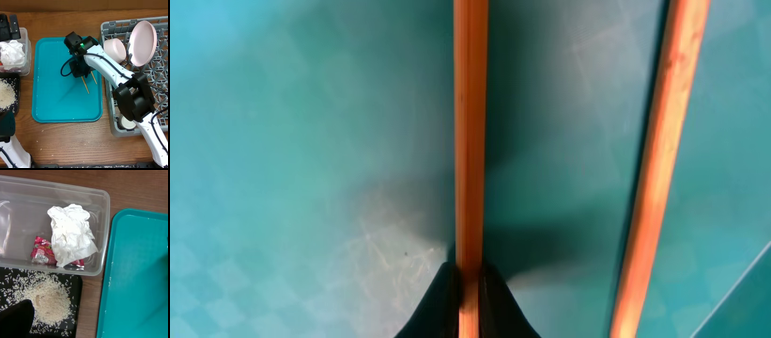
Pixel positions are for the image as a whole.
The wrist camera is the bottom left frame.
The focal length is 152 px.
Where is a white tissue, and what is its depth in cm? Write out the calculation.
Pixel: (71, 235)
Edges: (65, 207), (77, 260)
Apparent span = √((77 - 65)² + (260 - 207)²) = 54 px
True span ≈ 13.9 cm
Depth = focal length × true span / apparent span = 152 × 13.9 / 54 = 39.1 cm
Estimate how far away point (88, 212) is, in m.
0.42
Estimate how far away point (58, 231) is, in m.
0.36
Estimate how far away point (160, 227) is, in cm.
43.4
